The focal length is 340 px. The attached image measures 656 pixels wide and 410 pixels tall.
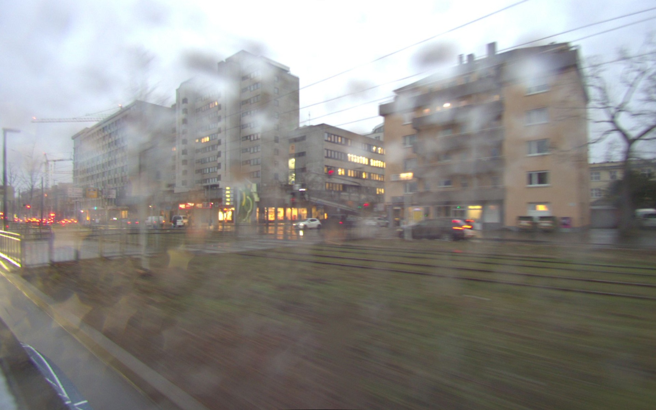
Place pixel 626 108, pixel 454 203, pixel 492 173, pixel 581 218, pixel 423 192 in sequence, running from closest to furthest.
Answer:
pixel 626 108 → pixel 581 218 → pixel 492 173 → pixel 454 203 → pixel 423 192

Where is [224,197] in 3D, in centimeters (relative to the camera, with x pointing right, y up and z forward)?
(-1474, 88, 5108)

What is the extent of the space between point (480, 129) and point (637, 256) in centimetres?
2525

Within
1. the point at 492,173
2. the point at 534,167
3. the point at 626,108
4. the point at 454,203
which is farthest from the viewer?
the point at 454,203

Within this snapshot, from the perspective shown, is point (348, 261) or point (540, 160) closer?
point (348, 261)

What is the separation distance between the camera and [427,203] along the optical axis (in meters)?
39.0

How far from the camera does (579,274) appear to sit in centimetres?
837

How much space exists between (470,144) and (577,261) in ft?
85.2

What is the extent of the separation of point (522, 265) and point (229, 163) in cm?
7463

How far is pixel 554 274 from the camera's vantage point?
839 centimetres

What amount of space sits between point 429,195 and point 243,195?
3220 centimetres

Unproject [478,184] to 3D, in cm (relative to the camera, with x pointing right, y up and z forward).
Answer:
(1609, 194, 3515)

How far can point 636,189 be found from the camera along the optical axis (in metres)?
27.5

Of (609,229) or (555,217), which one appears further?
(609,229)

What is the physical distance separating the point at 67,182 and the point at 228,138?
31972 mm

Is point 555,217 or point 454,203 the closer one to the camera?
point 555,217

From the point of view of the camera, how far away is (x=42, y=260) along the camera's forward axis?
9454 millimetres

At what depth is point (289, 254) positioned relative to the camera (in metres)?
14.4

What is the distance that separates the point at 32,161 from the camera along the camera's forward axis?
2283 centimetres

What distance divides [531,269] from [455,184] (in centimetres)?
2929

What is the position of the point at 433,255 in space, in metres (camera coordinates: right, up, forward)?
(4.33, -1.94, 13.30)

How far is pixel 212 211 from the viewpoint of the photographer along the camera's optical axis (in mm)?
65577

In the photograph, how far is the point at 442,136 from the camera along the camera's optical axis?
125 feet
